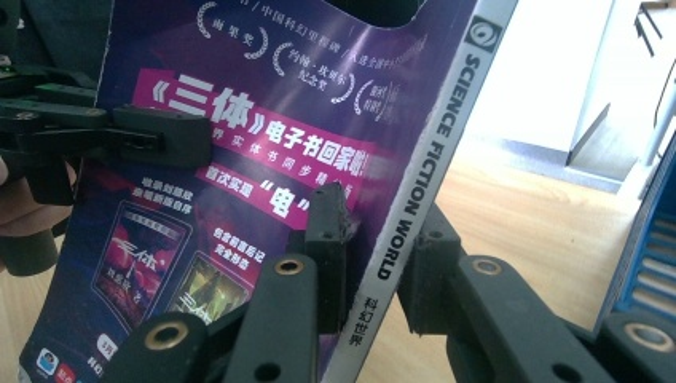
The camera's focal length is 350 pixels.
[INFO] farther from camera (the surface at <18, 219> vs the surface at <416, 254>): the surface at <18, 219>
[INFO] farther one between the surface at <275, 181> and the surface at <330, 299>: the surface at <275, 181>
[INFO] more distant: the surface at <603, 55> or the surface at <220, 222>: the surface at <603, 55>
[INFO] the surface at <51, 201> z-depth: 6.3 in
[INFO] range the surface at <603, 55> to the surface at <330, 299>: 72.0 in
